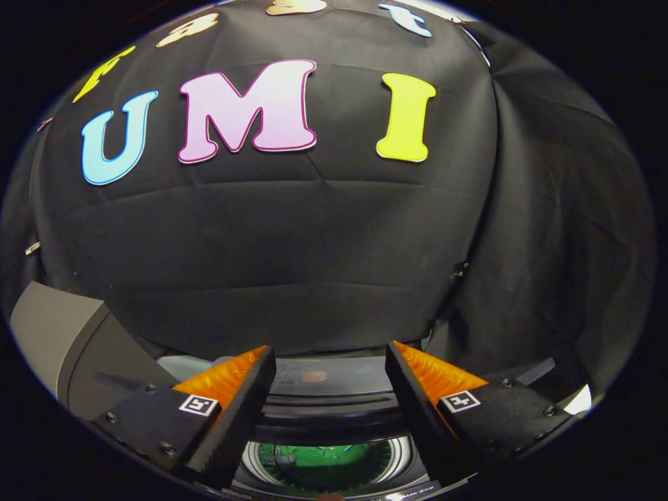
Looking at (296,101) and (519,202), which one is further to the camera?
(519,202)

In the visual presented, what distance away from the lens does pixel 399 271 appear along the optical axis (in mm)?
705

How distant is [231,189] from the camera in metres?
0.52

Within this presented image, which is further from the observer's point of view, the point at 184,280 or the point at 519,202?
the point at 184,280

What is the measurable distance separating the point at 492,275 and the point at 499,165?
412 millimetres

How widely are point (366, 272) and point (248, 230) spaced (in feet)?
1.22

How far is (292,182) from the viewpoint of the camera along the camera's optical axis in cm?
53.6

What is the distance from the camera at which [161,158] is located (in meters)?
0.42

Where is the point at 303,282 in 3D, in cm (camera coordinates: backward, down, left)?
(-67.2, 11.1, 9.3)

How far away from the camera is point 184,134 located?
41.0cm

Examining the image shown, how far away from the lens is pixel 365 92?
17.22 inches

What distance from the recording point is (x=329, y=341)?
81.1 cm

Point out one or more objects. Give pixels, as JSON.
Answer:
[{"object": "green garment", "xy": [319, 455]}, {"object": "washing machine", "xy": [325, 407]}]

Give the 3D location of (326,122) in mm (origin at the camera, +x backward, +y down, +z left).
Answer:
(-470, -357, 16)

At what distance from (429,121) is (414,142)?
0.10 m

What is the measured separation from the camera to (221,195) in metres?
0.52

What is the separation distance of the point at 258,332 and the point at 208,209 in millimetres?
517

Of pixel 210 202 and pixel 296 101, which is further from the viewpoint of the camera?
pixel 210 202
